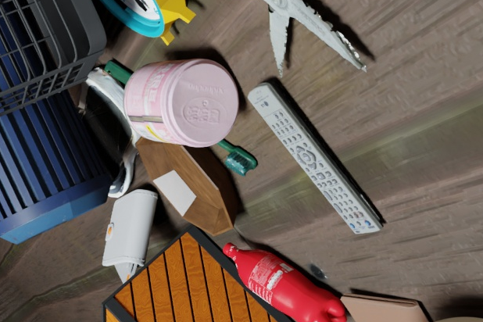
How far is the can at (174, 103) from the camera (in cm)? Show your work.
Edge pixels: (123, 103), (239, 103)
Real size across the view ≈ 9.2 cm
Size in the image = 239 - 123 = 116 px
Focal length ≈ 720 px
Depth = focal length * real size / size in the image = 720 * 9.2 / 116 = 57.1 cm
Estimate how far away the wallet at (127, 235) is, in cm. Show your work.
Edge pixels: (142, 189), (121, 282)
Real size across the view ≈ 11.7 cm
Size in the image = sqrt((142 - 121)^2 + (282 - 189)^2) = 95 px
Depth = focal length * real size / size in the image = 720 * 11.7 / 95 = 88.7 cm
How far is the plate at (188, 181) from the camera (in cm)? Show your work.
Edge pixels: (142, 138), (221, 233)
Real size across the view ≈ 12.1 cm
Size in the image = sqrt((221 - 142)^2 + (233 - 138)^2) = 124 px
Depth = focal length * real size / size in the image = 720 * 12.1 / 124 = 70.3 cm
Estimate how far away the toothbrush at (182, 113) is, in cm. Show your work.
Edge pixels: (106, 64), (255, 168)
Real size across the view ≈ 16.6 cm
Size in the image = sqrt((255 - 106)^2 + (168 - 64)^2) = 182 px
Depth = focal length * real size / size in the image = 720 * 16.6 / 182 = 65.7 cm
